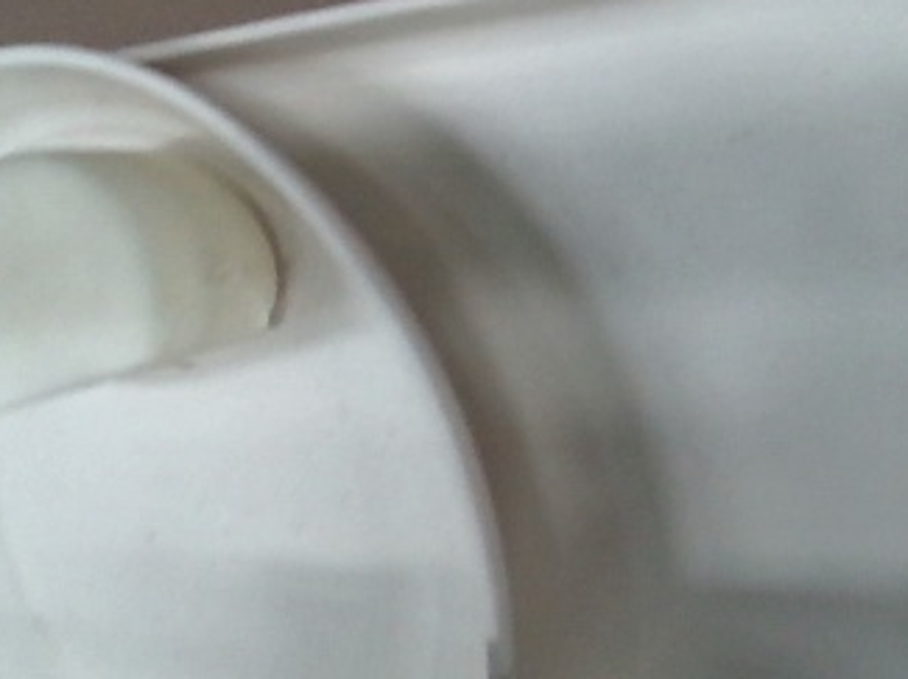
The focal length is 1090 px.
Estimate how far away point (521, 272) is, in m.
0.183
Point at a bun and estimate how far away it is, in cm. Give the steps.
Location: (104, 261)
Opposite edges: (68, 155), (129, 370)
Apparent size = √((129 − 68)² + (370 − 155)²) = 223 px
Actual size ≈ 3.7 cm
Distance = focal length × actual size ÷ apparent size = 1090 × 3.7 ÷ 223 = 18.1 cm
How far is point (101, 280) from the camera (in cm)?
18.0
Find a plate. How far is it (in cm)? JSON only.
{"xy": [202, 599], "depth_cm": 23.7}
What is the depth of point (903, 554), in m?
0.158
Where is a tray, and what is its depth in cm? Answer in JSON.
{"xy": [817, 317], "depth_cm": 15.9}
